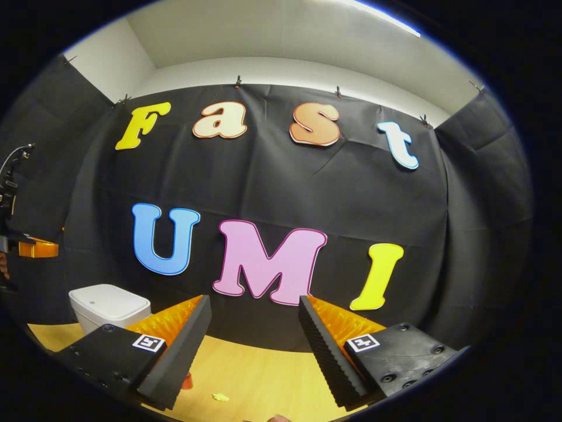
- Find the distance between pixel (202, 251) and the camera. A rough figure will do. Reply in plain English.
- That's 25in.
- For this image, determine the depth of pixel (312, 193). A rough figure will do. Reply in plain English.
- Depth: 25in.
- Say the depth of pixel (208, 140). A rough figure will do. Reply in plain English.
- I'd estimate 26in.
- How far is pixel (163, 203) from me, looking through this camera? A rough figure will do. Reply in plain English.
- Estimated at 25in.
